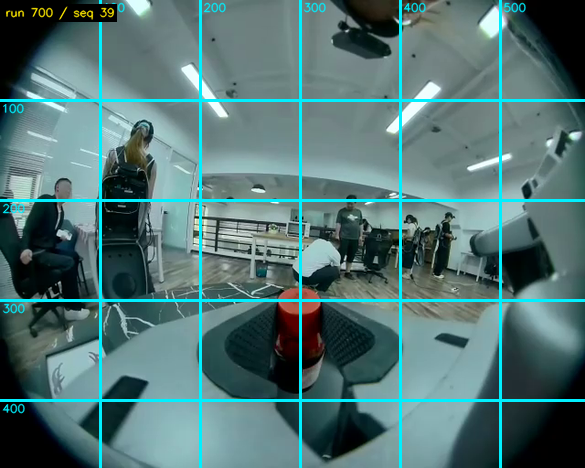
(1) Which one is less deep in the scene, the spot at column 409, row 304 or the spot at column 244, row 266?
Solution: the spot at column 409, row 304
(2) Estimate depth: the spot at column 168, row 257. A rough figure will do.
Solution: approximately 2.4 metres
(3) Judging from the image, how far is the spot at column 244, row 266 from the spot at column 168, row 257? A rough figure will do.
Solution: approximately 1.8 metres
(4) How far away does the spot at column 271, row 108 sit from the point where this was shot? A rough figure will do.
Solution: approximately 2.6 metres
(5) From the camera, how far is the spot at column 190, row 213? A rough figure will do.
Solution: approximately 3.0 metres
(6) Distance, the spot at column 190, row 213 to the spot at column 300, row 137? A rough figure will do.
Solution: approximately 3.3 metres
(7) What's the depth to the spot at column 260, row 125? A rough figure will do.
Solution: approximately 3.0 metres
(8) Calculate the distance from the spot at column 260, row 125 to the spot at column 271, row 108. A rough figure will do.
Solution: approximately 0.5 metres
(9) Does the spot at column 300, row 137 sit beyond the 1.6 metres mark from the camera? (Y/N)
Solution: Y
